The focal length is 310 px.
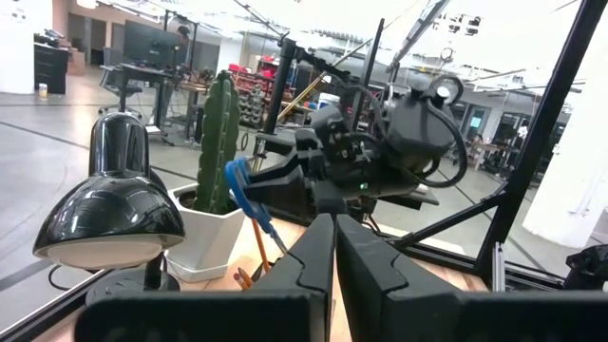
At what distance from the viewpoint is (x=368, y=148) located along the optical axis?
0.316 m

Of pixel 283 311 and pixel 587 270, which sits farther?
pixel 587 270

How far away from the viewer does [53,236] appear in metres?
0.247

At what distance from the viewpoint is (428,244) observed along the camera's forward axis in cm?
97.6

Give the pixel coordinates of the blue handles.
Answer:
(239, 195)

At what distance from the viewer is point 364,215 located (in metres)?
0.926

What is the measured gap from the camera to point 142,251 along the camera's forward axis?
11.72 inches

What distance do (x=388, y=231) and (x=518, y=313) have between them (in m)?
1.010

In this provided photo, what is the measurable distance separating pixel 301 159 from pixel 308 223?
2.179 ft

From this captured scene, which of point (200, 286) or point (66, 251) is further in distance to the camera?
point (200, 286)

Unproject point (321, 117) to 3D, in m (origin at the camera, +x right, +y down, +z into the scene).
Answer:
(0.014, -0.057, 0.305)

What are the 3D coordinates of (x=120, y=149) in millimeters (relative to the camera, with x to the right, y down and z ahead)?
(-181, -24, 295)

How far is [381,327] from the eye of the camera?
0.060 meters

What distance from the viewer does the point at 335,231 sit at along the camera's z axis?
0.093 metres

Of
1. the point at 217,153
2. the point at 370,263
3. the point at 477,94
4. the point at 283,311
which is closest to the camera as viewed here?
the point at 283,311

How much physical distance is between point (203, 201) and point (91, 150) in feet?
0.958

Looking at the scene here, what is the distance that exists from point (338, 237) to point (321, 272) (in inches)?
1.05

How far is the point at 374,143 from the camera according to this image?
31.7 cm
